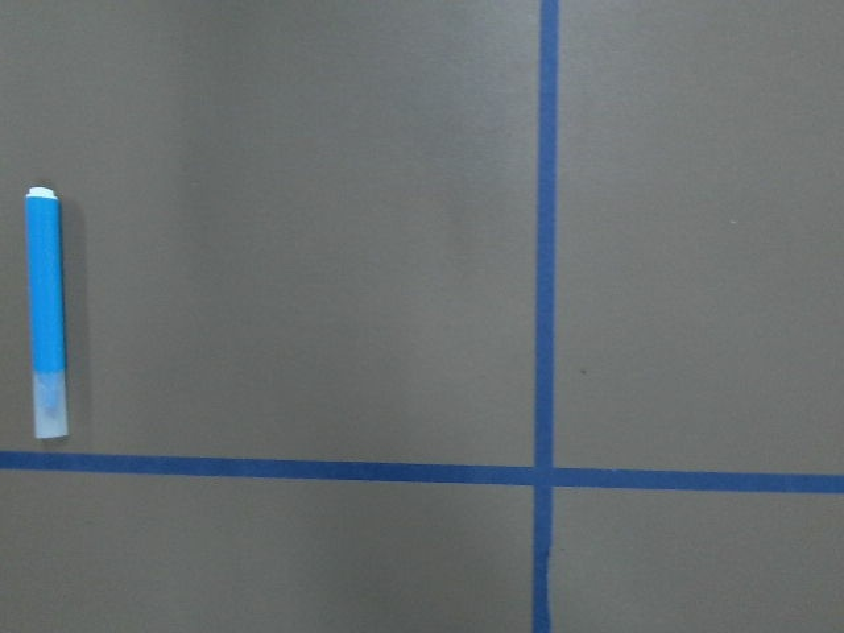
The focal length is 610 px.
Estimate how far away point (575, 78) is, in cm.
33.3
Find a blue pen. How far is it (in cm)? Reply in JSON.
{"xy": [42, 203], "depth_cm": 32.2}
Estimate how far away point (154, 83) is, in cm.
33.7
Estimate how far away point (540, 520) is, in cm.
33.0
